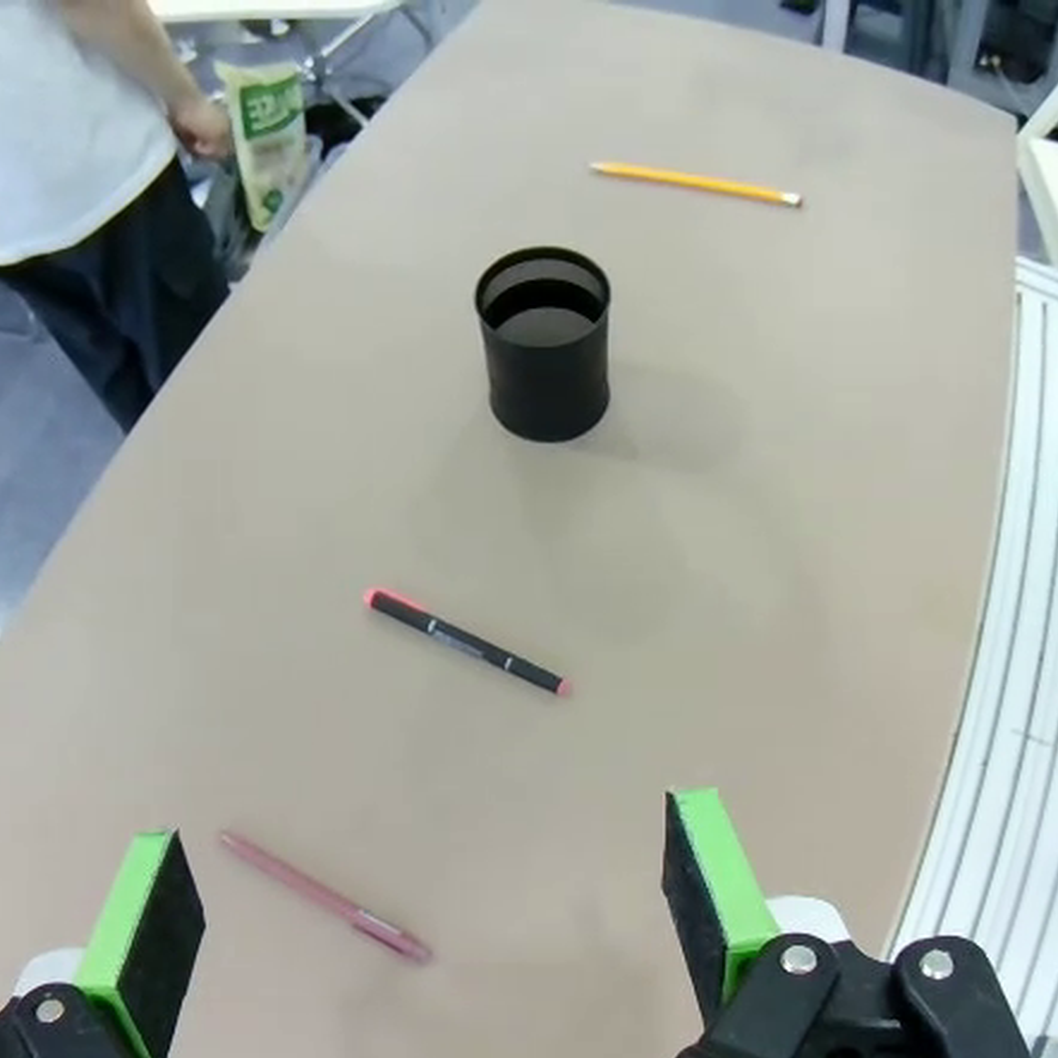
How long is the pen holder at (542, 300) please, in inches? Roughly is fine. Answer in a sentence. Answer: The maximum extent of the pen holder at (542, 300) is roughly 5 in.
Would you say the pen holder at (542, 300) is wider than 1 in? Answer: yes
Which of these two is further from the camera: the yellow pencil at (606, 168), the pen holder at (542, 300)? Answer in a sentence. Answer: Ranking the yellow pencil at (606, 168) and the pen holder at (542, 300) by depth, the farther comes out as the yellow pencil.
